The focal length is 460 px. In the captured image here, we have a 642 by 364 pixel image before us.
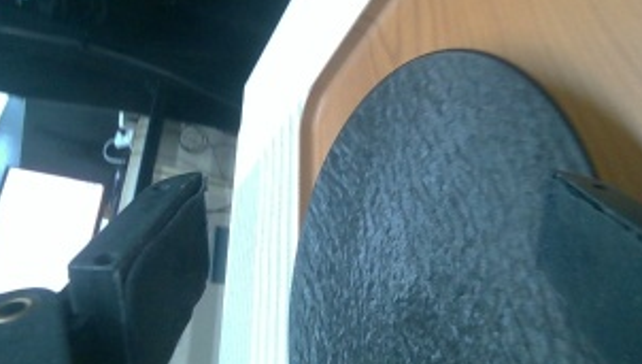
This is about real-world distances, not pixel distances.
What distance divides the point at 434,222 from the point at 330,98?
19.5 centimetres

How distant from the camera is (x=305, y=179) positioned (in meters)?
0.355

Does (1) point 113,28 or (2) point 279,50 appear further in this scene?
(1) point 113,28

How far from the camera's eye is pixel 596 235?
0.256ft

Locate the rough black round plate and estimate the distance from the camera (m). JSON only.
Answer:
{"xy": [436, 269], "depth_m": 0.182}

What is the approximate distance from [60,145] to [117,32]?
0.660 metres

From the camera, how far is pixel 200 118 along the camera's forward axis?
1547 millimetres

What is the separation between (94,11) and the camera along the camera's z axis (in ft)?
4.631

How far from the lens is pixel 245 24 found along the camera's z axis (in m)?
1.583

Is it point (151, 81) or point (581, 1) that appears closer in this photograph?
point (581, 1)

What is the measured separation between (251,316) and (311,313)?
18.7cm

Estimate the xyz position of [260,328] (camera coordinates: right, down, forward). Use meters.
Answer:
(-0.053, 0.128, 0.405)

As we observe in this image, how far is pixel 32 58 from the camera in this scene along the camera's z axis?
1.328 m

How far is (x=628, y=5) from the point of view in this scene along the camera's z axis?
14.3 cm

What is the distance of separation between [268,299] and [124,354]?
0.343 meters

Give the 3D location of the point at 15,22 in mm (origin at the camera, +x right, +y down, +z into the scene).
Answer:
(-858, -449, 1283)

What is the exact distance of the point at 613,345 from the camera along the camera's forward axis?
2.94 inches

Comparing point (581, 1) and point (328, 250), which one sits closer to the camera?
point (581, 1)
